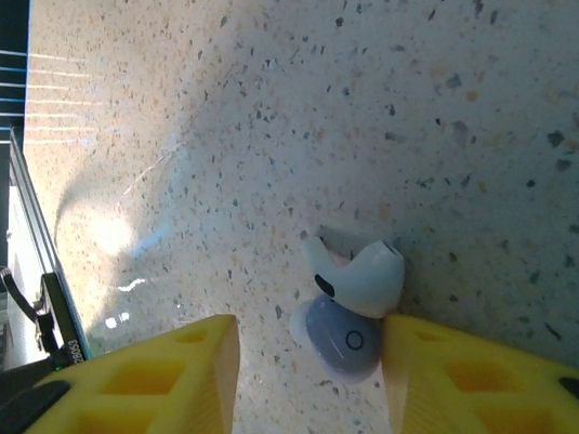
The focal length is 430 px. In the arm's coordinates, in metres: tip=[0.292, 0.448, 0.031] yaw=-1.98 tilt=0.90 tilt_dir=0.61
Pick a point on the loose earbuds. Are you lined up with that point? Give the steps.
Loose earbuds: pixel (356, 284)
Spot straight below the gripper: (326, 329)
Error right in the picture: about 0.007 m
Error up in the picture: about 0.012 m
Picture right, in the arm's axes = (cos(yaw), sin(yaw)) = (cos(-1.98), sin(-1.98)) = (-0.398, -0.917)
Picture up, in the arm's axes = (-sin(yaw), cos(yaw)) = (0.917, -0.398)
Move = error right * picture right + error up * picture up = 0.007 * (-0.398, -0.917) + 0.012 * (0.917, -0.398) = (0.008, -0.011) m
Goal = tip + move = (0.292, 0.448) + (0.008, -0.011) = (0.300, 0.437) m
Length of the move = sqrt(0.008^2 + (-0.011)^2) = 0.014 m
Lined up (within 0.02 m)? 0.014 < 0.02, so yes
